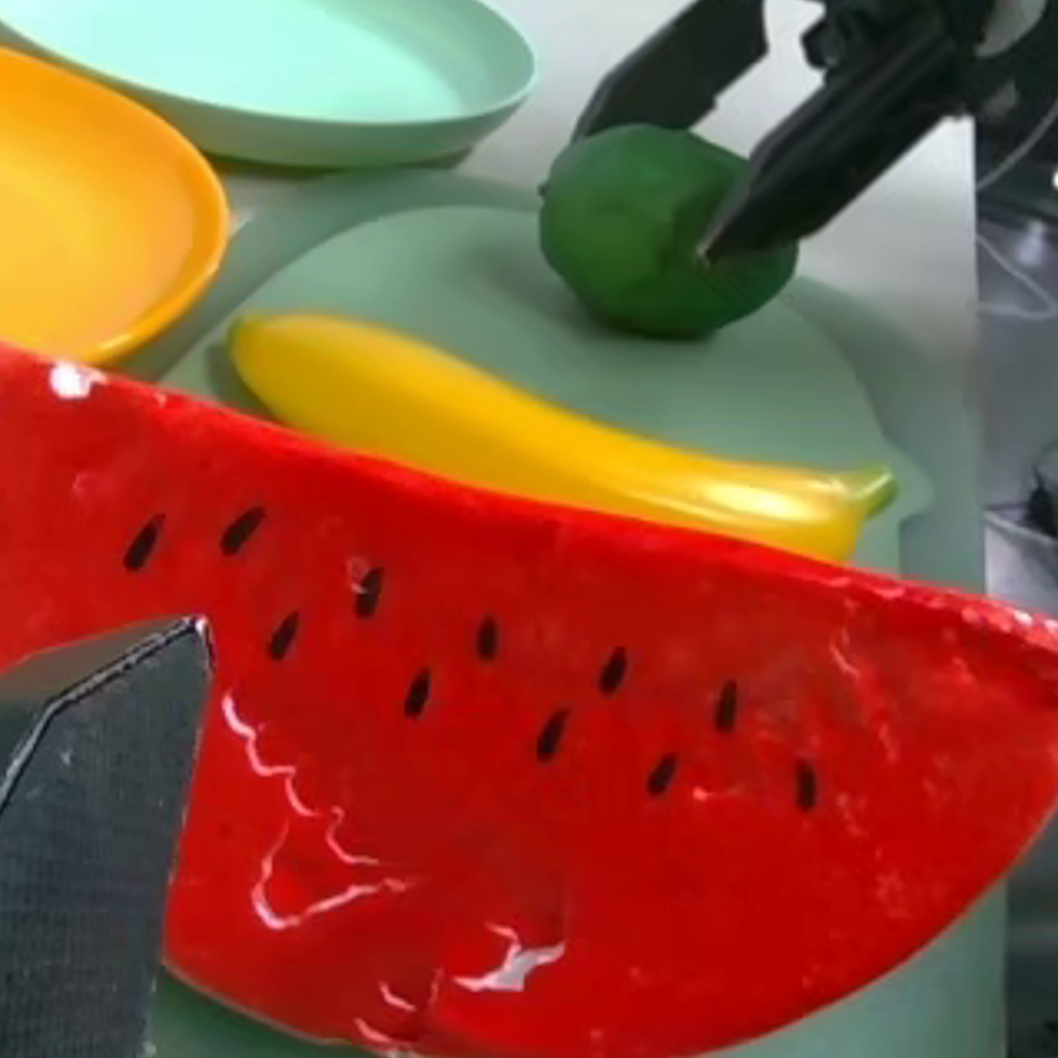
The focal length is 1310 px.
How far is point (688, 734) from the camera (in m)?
0.159
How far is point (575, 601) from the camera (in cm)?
15.7
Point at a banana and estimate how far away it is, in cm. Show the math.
Location: (363, 389)
Endpoints: (231, 352), (860, 527)
Size in the image = √((860 - 231)² + (527 - 352)²) = 653 px
Real size ≈ 13.9 cm
Distance = focal length × real size / size in the image = 1310 × 13.9 / 653 = 27.9 cm
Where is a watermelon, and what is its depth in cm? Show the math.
Location: (578, 791)
Endpoints: (377, 1048), (526, 501)
Size in the image = √((526 - 377)² + (1048 - 501)²) = 567 px
Real size ≈ 7.3 cm
Distance = focal length × real size / size in the image = 1310 × 7.3 / 567 = 16.9 cm
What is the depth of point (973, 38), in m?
0.307
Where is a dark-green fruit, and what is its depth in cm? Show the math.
Location: (638, 194)
Endpoints: (596, 133), (714, 325)
Size in the image = √((714 - 596)² + (325 - 133)²) = 225 px
Real size ≈ 5.8 cm
Distance = focal length × real size / size in the image = 1310 × 5.8 / 225 = 33.8 cm
